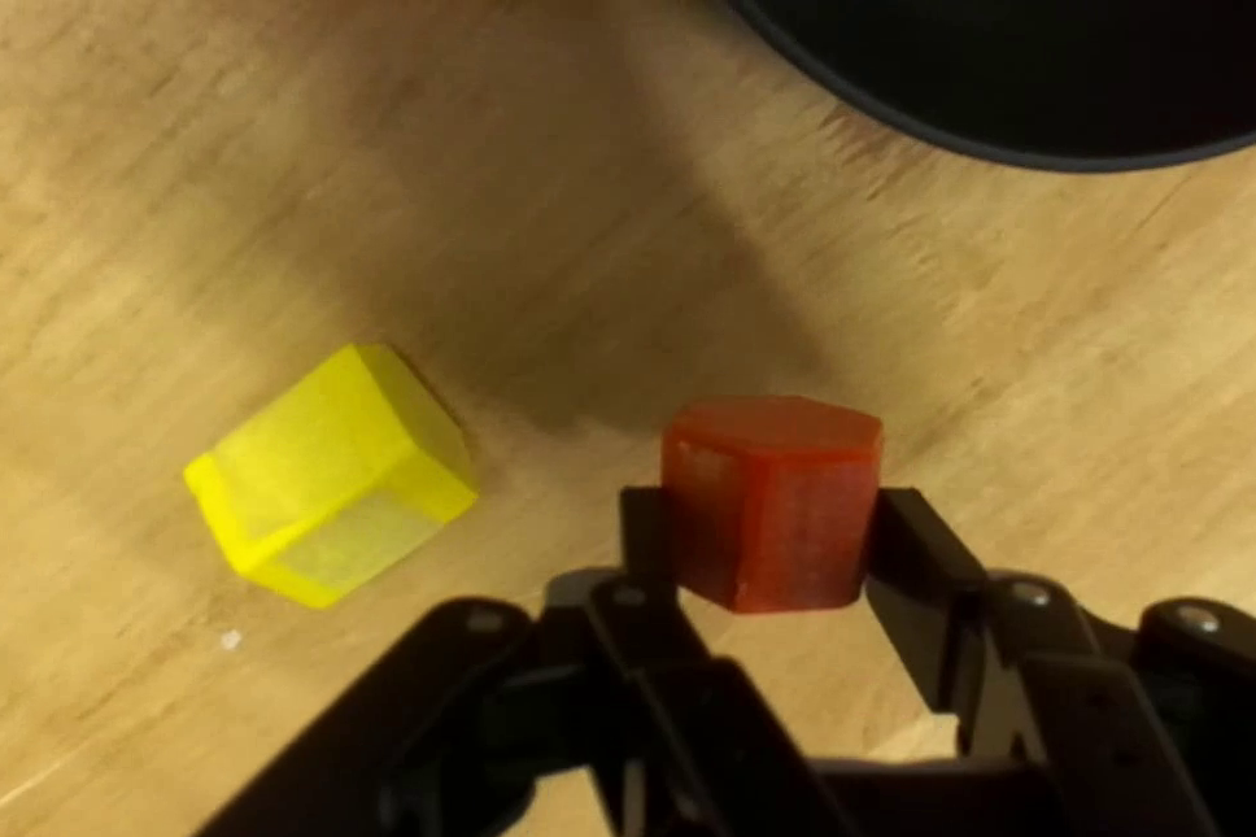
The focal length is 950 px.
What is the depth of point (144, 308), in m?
0.187
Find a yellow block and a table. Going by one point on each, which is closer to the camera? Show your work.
Yellow block: at (325, 474), depth: about 16.9 cm
Table: at (39, 701), depth: about 21.8 cm
Depths: 16.9 < 21.8
Closer to the camera: yellow block
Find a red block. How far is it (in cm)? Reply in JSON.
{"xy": [772, 508], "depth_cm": 15.1}
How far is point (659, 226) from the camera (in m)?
0.197
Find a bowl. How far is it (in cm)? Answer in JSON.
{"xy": [1091, 86], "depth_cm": 16.0}
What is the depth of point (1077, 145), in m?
0.142
